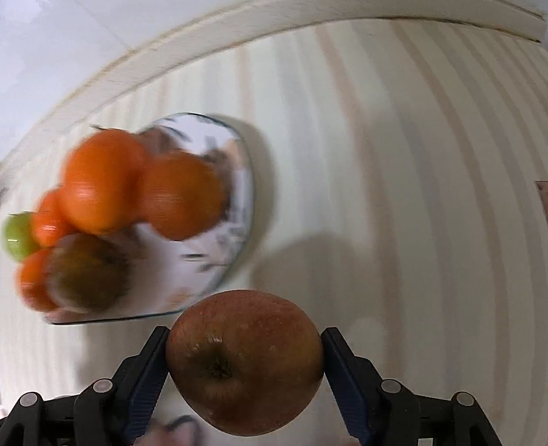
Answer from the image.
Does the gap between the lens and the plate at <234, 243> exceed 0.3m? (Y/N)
N.
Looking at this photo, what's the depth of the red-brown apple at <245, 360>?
0.082m.
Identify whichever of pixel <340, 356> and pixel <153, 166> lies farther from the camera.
Pixel <153, 166>.
